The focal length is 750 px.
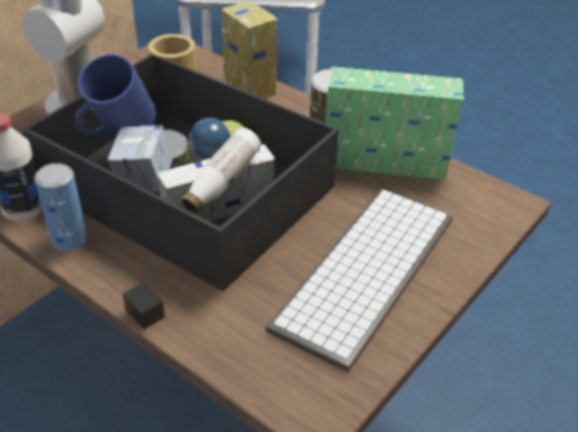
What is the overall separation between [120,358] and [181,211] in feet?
2.75

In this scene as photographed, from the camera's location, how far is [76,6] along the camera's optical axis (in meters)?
1.25

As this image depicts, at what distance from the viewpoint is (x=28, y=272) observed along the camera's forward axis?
1.82 m

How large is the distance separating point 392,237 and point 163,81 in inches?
20.75

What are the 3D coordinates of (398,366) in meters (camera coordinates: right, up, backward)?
(0.145, -0.200, -0.993)

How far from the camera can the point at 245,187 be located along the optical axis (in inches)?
46.59

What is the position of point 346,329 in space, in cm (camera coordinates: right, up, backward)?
(7.8, -15.5, -101.6)

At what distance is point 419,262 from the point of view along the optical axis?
1121 millimetres

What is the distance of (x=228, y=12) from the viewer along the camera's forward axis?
1.39 metres

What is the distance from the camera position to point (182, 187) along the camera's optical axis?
112.6 centimetres

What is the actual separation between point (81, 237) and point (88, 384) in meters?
0.68

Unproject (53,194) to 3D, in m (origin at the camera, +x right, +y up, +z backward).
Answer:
(-0.335, 0.030, -1.060)

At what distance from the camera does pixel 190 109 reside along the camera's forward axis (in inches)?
54.14

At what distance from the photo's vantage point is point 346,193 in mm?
1262

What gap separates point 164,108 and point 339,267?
521mm

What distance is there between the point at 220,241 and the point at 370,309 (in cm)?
23.1

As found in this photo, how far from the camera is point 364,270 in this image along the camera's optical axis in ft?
3.62
